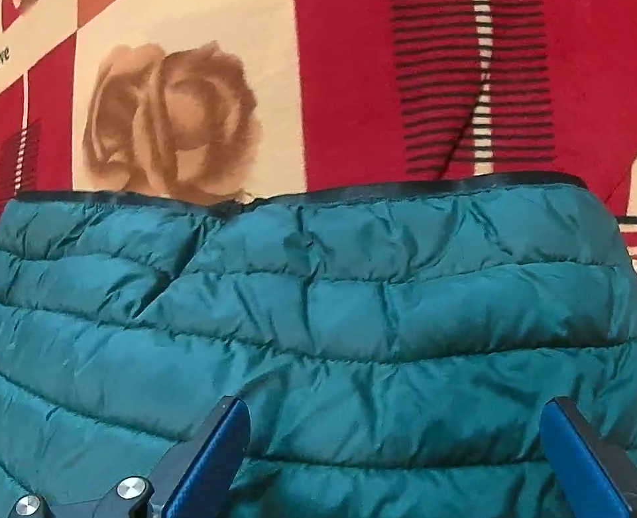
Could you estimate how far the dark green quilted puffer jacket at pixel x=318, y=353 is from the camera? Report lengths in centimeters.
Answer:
Approximately 15.5 cm.
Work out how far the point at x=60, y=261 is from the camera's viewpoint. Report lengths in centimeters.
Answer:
Around 21.2 cm.
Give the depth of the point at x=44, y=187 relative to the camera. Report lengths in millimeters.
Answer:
I'd say 392 mm.
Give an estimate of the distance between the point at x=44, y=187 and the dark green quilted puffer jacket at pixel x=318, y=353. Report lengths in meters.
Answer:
Somewhere around 0.418 m.
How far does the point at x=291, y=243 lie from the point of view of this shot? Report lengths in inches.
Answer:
Close to 7.7 in.
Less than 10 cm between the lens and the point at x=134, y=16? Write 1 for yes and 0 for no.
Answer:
0
